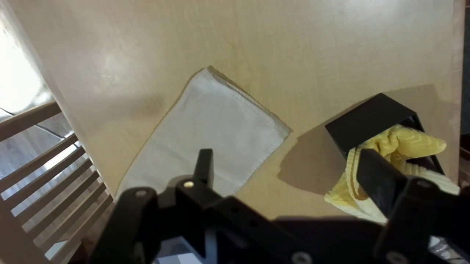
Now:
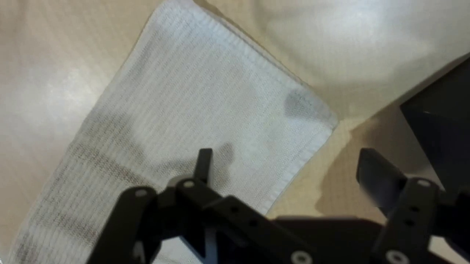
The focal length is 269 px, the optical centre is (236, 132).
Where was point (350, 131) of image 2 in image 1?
[297, 138]
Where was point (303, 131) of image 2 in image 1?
[269, 138]
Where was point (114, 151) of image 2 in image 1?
[170, 143]
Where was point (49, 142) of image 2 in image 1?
[137, 137]
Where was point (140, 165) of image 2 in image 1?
[183, 151]
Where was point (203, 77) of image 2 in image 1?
[216, 109]
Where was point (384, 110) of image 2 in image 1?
[316, 128]
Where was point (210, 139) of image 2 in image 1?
[220, 140]
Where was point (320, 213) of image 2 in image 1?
[279, 179]
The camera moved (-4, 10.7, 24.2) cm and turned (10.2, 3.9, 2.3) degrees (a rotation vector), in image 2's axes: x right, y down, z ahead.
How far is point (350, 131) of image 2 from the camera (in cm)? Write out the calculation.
Same point in image 1: (297, 138)
Lens distortion: small
With the camera's turn undone = (297, 138) rotated by (-10.2, -3.9, -2.3) degrees = (280, 184)
Disparity in x = 280 − 350 = -70 px
Pixels from centre = 280 − 236 = 44 px
Depth = (focal length × move right − pixels from centre × move ahead) / disparity = (269 × (-4) − 44 × 24.2) / (-70) = (-1076 − 1064.8) / (-70) = -2140.8 / (-70) = 30.6 cm
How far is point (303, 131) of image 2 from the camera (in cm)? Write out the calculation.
Same point in image 1: (269, 138)
Lens distortion: small
With the camera's turn undone = (269, 138) rotated by (-10.2, -3.9, -2.3) degrees = (252, 185)
Disparity in y = 185 − 131 = 54 px
Pixels from centre = 185 − 132 = 53 px
Depth = (focal length × move down − pixels from centre × move ahead) / disparity = (269 × 10.7 − 53 × 24.2) / 54 = (2878.3 − 1282.6) / 54 = 1595.7 / 54 = 29.6 cm
